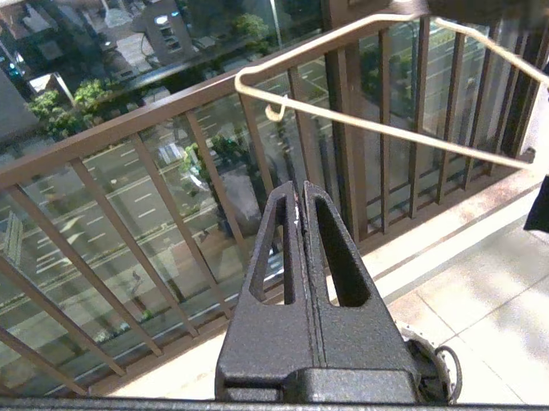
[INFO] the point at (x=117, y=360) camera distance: 1.132 m
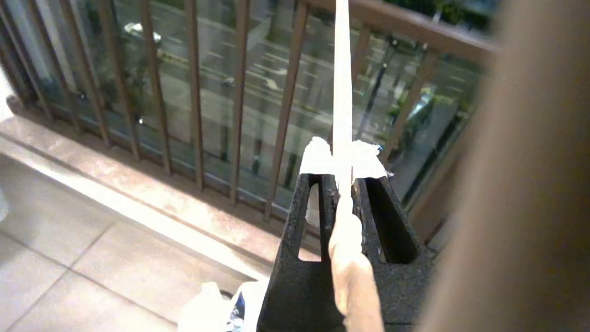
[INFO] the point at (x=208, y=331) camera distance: 0.837 m
